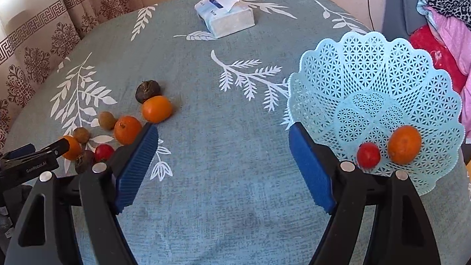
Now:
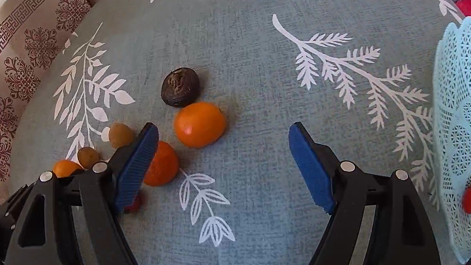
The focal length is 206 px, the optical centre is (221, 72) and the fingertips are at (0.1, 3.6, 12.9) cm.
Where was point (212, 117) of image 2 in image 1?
[165, 105]
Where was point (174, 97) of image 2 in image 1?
[143, 96]
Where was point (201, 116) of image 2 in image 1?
[158, 103]
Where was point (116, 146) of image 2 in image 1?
[103, 124]
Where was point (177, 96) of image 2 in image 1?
[145, 95]
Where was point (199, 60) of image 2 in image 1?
[161, 78]
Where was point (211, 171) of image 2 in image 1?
[161, 136]
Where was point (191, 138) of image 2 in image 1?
[150, 115]
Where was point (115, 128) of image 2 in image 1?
[102, 114]
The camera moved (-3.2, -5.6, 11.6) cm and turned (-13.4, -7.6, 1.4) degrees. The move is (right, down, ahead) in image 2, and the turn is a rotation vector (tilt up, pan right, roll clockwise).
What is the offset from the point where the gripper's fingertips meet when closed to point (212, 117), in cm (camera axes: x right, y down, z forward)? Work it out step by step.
Match in image 1: (165, 105)
Lens distortion: small
Corrected for the turn = (165, 105) rotated by (13.4, 7.6, -1.4) degrees = (194, 57)
Disparity in y = 57 - 117 = -60 px
Pixels from centre = 57 - 72 = -15 px
Depth = (focal length * move down - pixels from centre * move ahead) / disparity = (206 * (-5.6) - (-15) * 11.6) / (-60) = (-1153.6 - (-174)) / (-60) = -979.6 / (-60) = 16.3 cm
Right of the camera = (x - centre x) * depth / focal length = (212 - 221) * 16.3 / 206 = -0.7 cm
Down from the camera = (y - centre y) * depth / focal length = (117 - 72) * 16.3 / 206 = 3.6 cm
From the fingertips = (right, down, depth) - fingertips = (-0.7, 3.6, 16.3) - (0.1, 3.6, 12.9) = (-0.8, 0.0, 3.4) cm
If I closed now, would that point be between the fingertips? no
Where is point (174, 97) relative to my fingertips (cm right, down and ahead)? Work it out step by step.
Match in image 1: (143, 96)
Lens distortion: small
Corrected for the turn = (143, 96) rotated by (13.4, 7.6, -1.4) degrees = (173, 49)
Disparity in y = 49 - 97 = -48 px
Pixels from centre = 49 - 72 = -23 px
Depth = (focal length * move down - pixels from centre * move ahead) / disparity = (206 * (-5.6) - (-23) * 11.6) / (-48) = (-1153.6 - (-266.8)) / (-48) = -886.8 / (-48) = 18.5 cm
Right of the camera = (x - centre x) * depth / focal length = (174 - 221) * 18.5 / 206 = -4.2 cm
Down from the camera = (y - centre y) * depth / focal length = (97 - 72) * 18.5 / 206 = 2.2 cm
From the fingertips = (right, down, depth) - fingertips = (-4.2, 2.2, 18.5) - (0.1, 3.6, 12.9) = (-4.3, -1.4, 5.6) cm
If I closed now, would that point be between the fingertips? no
